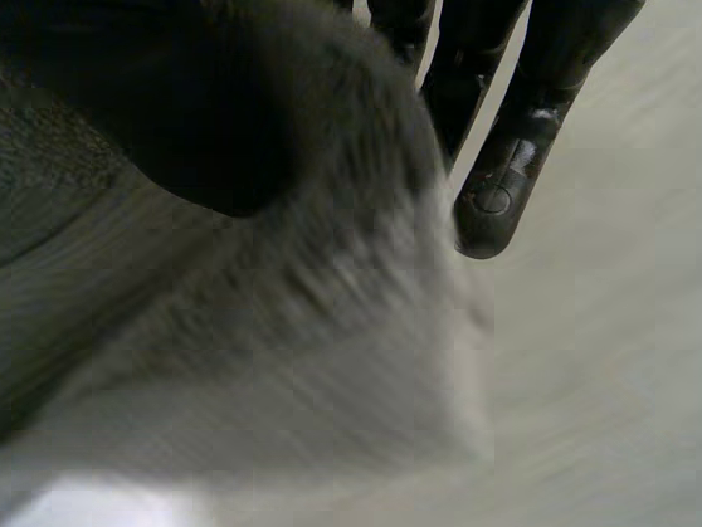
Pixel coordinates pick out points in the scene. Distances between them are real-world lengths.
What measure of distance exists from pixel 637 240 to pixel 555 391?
0.575ft

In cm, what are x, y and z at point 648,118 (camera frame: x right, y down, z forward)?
(31.1, -15.2, 52.3)

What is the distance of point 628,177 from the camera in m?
0.519

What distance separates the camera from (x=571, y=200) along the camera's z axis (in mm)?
521

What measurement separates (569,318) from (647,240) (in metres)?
0.112

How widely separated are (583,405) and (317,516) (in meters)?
0.295

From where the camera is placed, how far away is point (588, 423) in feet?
1.666

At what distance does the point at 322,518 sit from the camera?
52.8cm

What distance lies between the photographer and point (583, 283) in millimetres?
517

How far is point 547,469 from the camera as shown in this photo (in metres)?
0.509

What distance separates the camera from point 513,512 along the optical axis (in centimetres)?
50.9

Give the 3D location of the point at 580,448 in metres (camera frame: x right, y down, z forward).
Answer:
(0.228, 0.184, 0.507)

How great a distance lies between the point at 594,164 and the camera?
0.521 metres

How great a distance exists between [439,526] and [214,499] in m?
0.241

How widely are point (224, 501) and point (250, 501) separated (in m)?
0.030

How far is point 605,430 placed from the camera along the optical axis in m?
0.505

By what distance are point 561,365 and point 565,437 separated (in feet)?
0.232

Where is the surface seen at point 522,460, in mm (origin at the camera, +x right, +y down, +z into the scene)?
(172, 199, 512)
